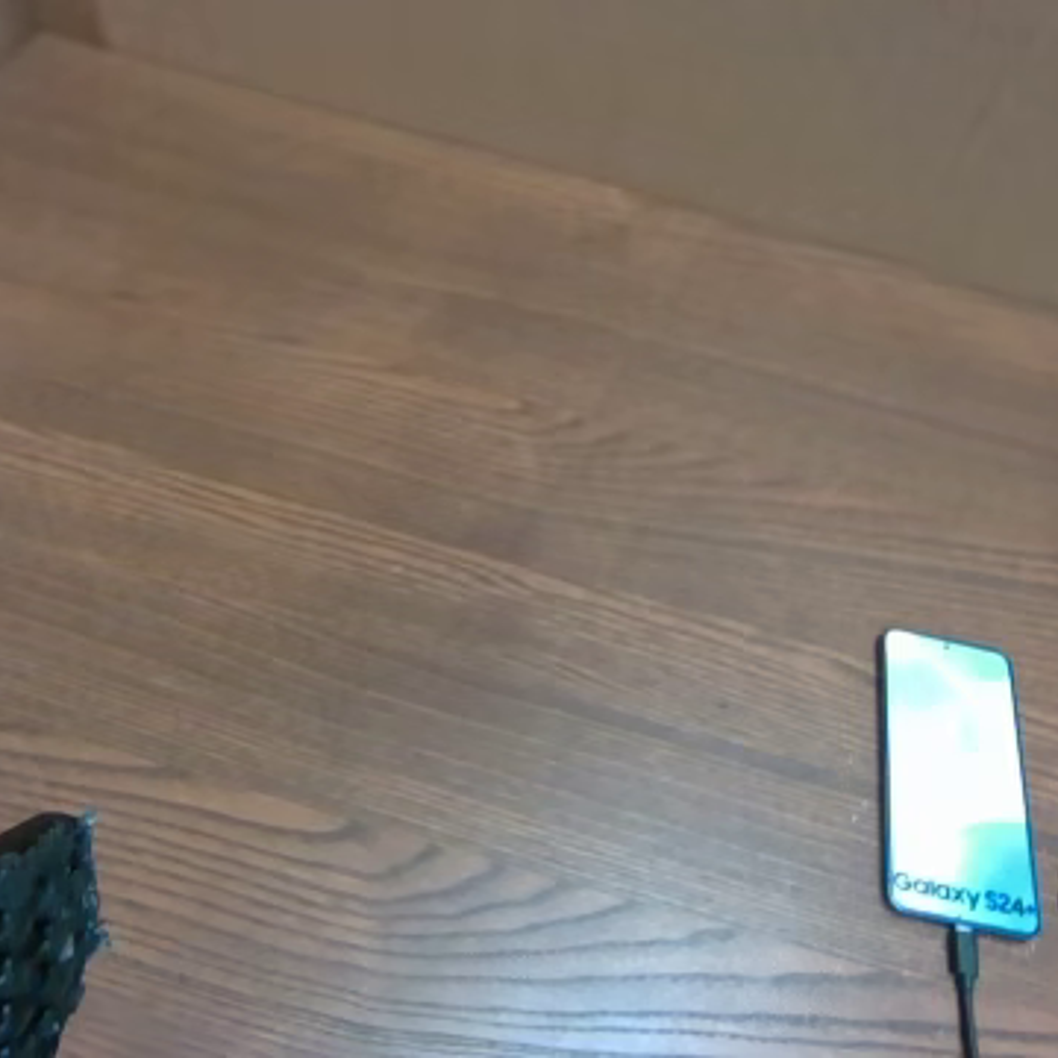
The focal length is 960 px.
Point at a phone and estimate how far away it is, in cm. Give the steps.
Pixel: (956, 818)
Opposite edges: (955, 643), (963, 925)
Size in the image = √((963 - 955)² + (925 - 643)²) = 282 px
Actual size ≈ 15.3 cm
Distance from the camera = focal length · actual size / size in the image = 960 · 15.3 / 282 = 52.1 cm
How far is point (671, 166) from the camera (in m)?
0.738
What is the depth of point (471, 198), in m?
0.719
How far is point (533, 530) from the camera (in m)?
0.551
